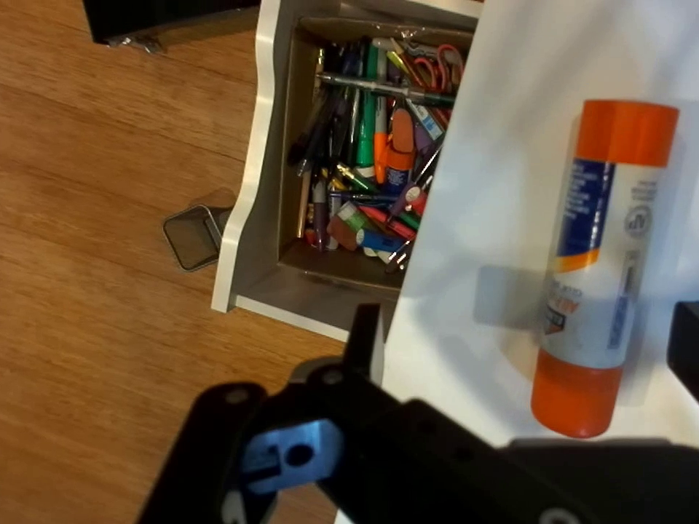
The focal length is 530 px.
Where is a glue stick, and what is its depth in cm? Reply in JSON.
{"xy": [625, 128], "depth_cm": 15.5}
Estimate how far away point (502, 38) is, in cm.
18.5
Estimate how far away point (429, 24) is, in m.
0.486
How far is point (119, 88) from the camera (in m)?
1.013
